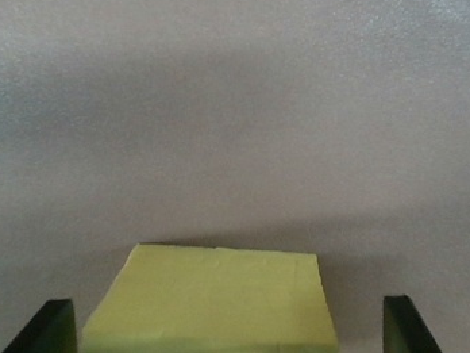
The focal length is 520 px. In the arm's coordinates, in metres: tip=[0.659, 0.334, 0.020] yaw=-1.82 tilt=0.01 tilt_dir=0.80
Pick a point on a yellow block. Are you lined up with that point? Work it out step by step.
Yellow block: at (205, 340)
Spot straight below the gripper: (230, 302)
Offset right in the image: about -0.004 m
Offset up in the image: about 0.007 m, ignoring height (the point only appears below the landing spot because of the viewpoint)
Image right, in the arm's axes = (cos(yaw), sin(yaw)) = (cos(-1.82), sin(-1.82)) = (-0.247, -0.969)
Image up, in the arm's axes = (-sin(yaw), cos(yaw)) = (0.969, -0.247)
Move = offset right * image right + offset up * image up = -0.004 * (-0.247, -0.969) + 0.007 * (0.969, -0.247) = (0.008, 0.002) m
New position = tip + move = (0.659, 0.334) + (0.008, 0.002) = (0.667, 0.336) m
Length of the move = sqrt(0.008^2 + 0.002^2) = 0.008 m
Lined up (within 0.02 m)? 0.008 < 0.02, so yes
